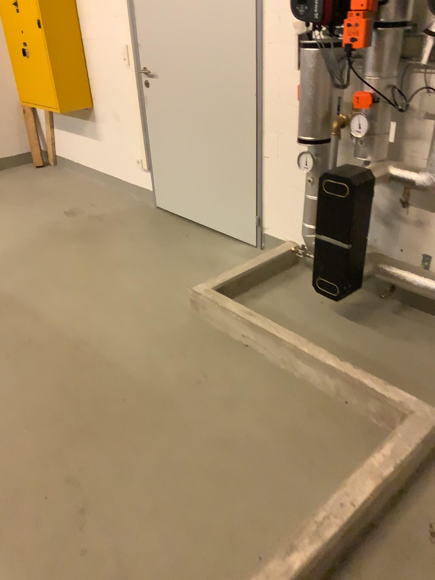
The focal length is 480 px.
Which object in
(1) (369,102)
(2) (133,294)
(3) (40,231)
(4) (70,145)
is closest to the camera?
(1) (369,102)

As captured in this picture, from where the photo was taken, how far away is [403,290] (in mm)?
2455

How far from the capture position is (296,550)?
55.9 inches

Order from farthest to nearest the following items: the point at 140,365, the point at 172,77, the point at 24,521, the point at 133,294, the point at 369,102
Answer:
the point at 172,77 → the point at 133,294 → the point at 140,365 → the point at 369,102 → the point at 24,521

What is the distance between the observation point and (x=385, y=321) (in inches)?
94.6

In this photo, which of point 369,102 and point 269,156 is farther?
point 269,156

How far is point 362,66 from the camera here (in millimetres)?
2041

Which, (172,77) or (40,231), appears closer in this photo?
(172,77)

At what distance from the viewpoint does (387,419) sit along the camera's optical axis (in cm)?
181

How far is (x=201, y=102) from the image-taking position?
310cm

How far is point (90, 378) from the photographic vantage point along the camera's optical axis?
2.15 m

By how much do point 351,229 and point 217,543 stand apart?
4.43 feet

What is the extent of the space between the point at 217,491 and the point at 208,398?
45 cm

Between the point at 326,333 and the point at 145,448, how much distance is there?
1.04 metres

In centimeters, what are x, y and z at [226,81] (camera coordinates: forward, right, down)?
(286, 6, -120)

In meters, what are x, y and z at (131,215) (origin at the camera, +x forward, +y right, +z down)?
(3.82, -0.67, -0.54)

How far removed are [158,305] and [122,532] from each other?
1306 mm

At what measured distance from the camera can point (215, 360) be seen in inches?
87.4

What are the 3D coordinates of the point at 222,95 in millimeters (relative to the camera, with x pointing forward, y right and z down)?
(2936, 33, -1145)

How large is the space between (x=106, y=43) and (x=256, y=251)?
2.00 metres

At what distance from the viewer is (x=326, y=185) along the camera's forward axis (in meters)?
2.05

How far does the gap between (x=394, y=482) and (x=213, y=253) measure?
190 centimetres
